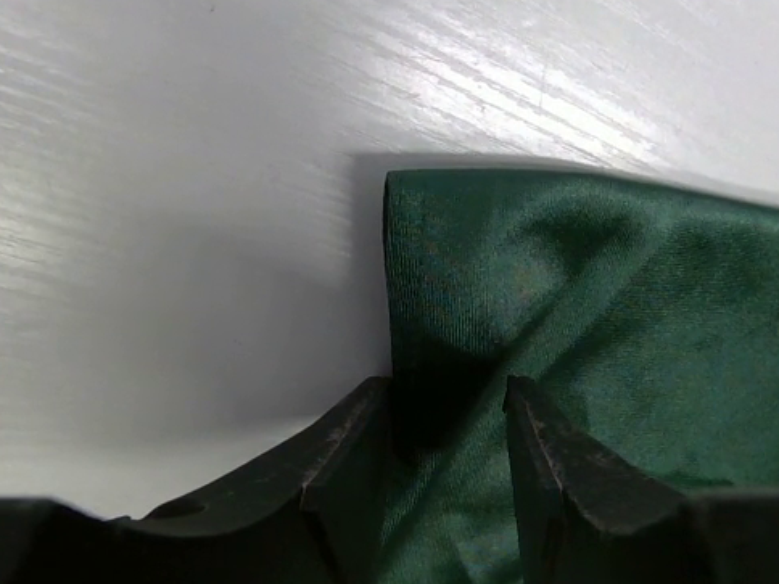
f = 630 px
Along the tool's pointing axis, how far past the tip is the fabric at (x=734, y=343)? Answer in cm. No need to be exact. 3 cm.
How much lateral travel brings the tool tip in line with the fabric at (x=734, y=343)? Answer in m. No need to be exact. Right: 0.08 m.
